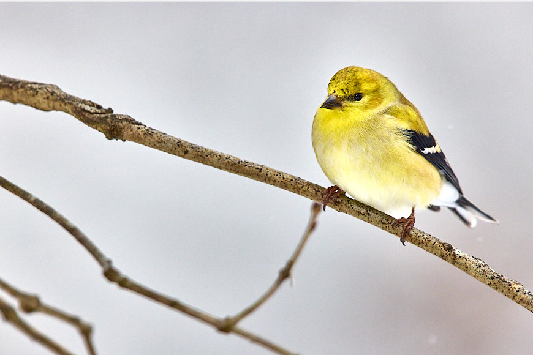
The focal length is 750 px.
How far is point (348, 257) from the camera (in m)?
0.491
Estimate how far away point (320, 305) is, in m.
0.479
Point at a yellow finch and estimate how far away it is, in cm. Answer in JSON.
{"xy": [385, 150], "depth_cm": 42.2}
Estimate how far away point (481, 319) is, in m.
0.464
